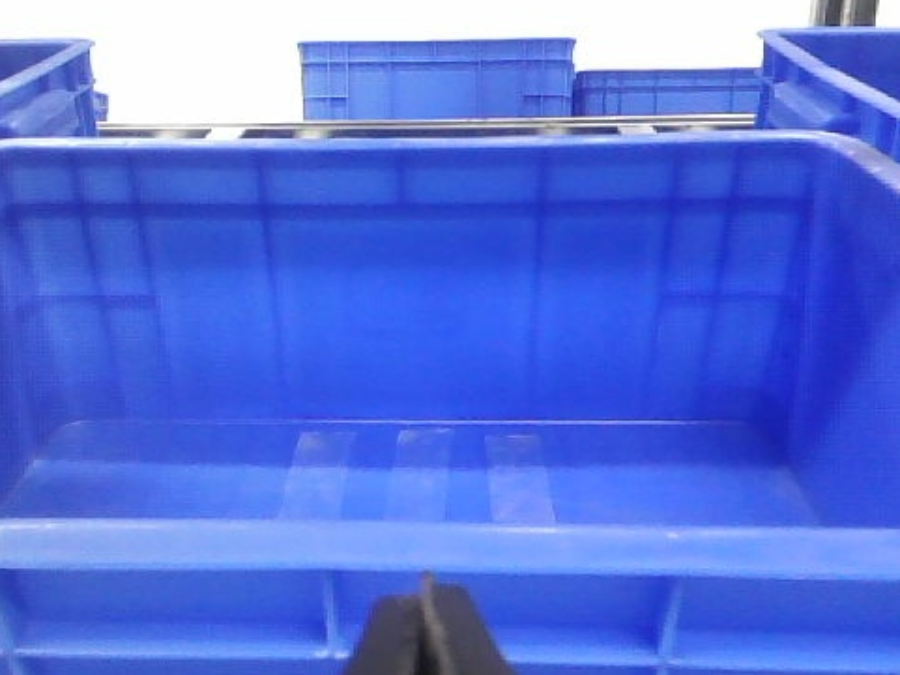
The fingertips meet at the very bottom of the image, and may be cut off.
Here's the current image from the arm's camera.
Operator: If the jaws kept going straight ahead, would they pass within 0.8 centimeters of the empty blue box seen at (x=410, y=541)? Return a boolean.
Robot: false
